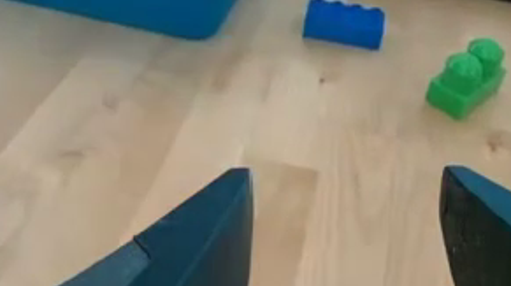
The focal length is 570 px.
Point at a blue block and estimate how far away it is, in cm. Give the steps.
Pixel: (341, 21)
Edge pixels: (307, 16), (383, 30)
Span in pixels = √((383 - 307)² + (30 - 16)²) = 77 px
Real span ≈ 6.2 cm
Depth = focal length × real span / span in pixels = 570 × 6.2 / 77 = 45.9 cm
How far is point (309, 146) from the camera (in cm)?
37.3
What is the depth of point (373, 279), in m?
0.301
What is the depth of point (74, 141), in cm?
35.0
